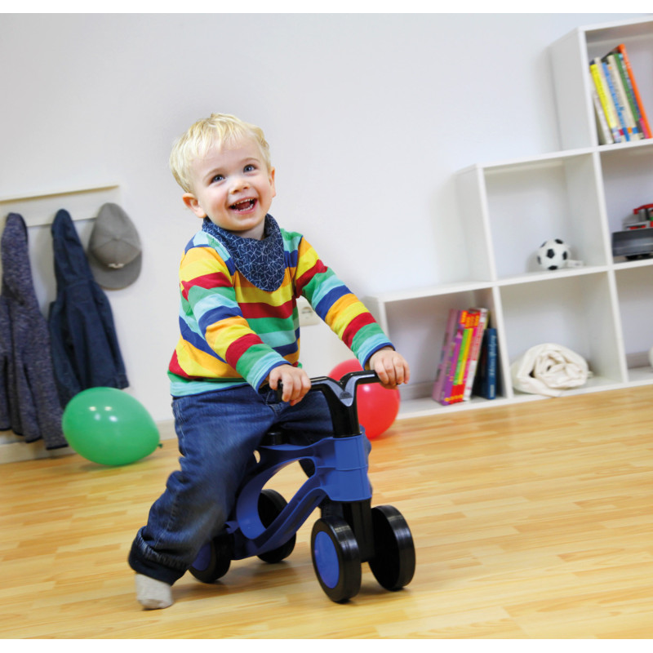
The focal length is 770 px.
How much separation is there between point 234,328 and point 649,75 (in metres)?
2.45

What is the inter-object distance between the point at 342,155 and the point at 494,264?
0.72 metres

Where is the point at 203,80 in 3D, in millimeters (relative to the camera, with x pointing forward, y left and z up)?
(2875, 461, 923)

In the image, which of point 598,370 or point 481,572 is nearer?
point 481,572

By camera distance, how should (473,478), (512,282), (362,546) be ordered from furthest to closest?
(512,282), (473,478), (362,546)

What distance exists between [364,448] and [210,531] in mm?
300

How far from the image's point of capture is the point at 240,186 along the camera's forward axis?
1328 mm

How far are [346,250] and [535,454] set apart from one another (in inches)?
47.8

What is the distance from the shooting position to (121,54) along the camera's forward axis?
2842mm

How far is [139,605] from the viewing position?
1.33 m

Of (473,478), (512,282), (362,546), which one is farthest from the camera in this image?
(512,282)

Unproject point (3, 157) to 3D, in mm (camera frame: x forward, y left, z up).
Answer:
(2830, 1192, 626)

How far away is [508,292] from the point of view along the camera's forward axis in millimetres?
3025

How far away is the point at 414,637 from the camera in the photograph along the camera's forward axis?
107 cm

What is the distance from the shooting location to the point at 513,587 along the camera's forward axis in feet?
3.96

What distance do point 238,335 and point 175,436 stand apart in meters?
1.80

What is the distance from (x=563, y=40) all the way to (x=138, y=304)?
6.14ft

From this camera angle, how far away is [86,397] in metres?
2.52

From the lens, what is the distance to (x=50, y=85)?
9.29 feet

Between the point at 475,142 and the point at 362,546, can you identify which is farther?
the point at 475,142

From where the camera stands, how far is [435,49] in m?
2.94

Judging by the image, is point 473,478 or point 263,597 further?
point 473,478

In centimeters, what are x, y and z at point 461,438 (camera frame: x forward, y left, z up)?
(234, -41, -34)
